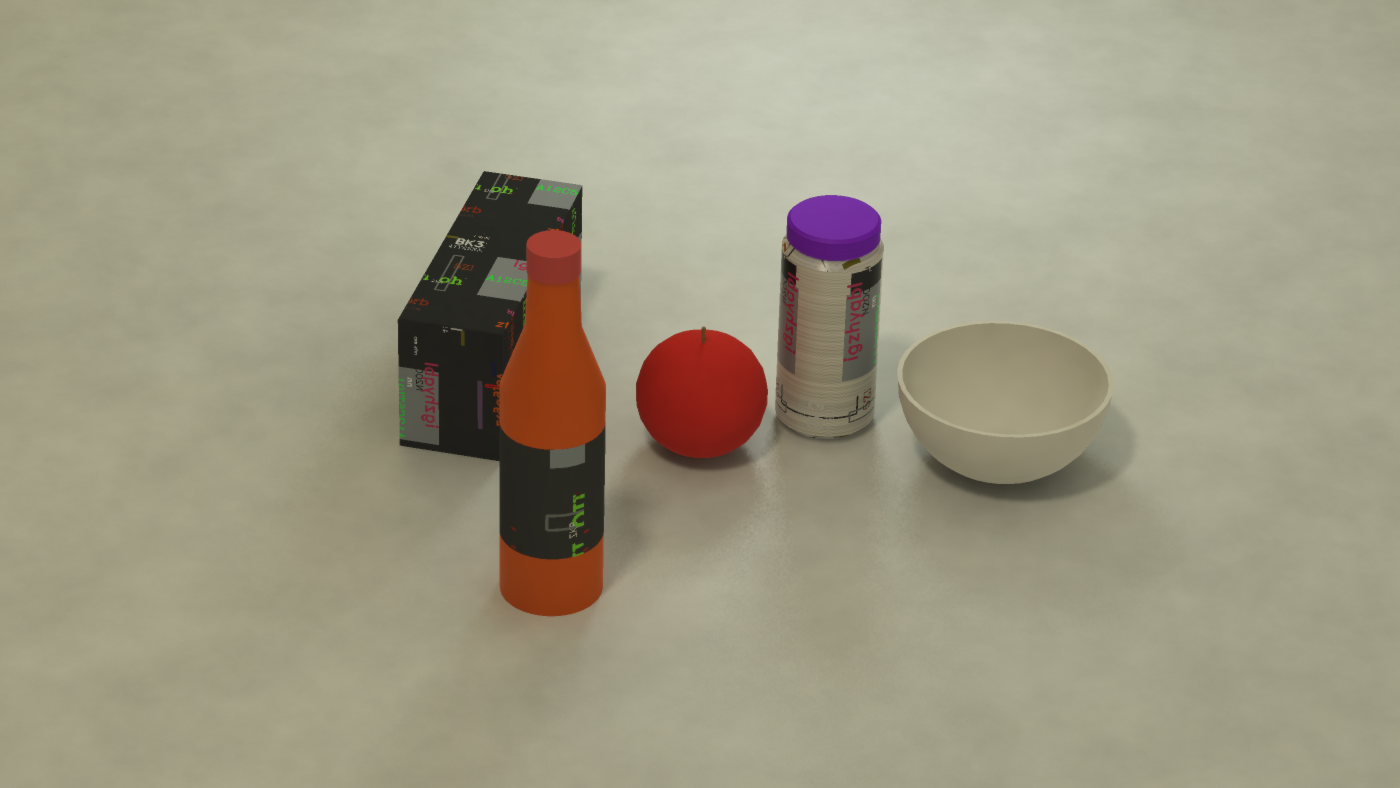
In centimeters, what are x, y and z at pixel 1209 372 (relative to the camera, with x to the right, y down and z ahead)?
(32.2, -1.4, 262.6)

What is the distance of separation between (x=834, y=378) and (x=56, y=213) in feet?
1.871

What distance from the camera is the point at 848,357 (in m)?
2.514

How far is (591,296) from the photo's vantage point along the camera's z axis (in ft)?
8.805

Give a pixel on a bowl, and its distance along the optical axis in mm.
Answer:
(1003, 398), 2569 mm

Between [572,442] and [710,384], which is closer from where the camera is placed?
[572,442]

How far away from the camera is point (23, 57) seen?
2.935 metres

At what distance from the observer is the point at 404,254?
2722mm

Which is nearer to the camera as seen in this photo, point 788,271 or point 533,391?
point 533,391

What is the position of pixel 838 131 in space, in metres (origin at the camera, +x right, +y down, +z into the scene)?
(0.096, -0.182, 2.875)

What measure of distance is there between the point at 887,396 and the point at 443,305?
29.3cm

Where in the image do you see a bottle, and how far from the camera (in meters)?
[552, 443], 2.323 meters

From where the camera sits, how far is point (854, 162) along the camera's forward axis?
2839mm

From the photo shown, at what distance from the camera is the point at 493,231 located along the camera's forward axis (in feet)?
8.433

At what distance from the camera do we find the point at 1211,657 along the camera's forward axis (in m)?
2.371

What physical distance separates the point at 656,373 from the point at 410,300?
0.154 metres

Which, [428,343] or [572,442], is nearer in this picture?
[572,442]

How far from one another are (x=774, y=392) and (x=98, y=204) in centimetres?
49.5

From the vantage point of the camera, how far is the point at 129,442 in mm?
2528
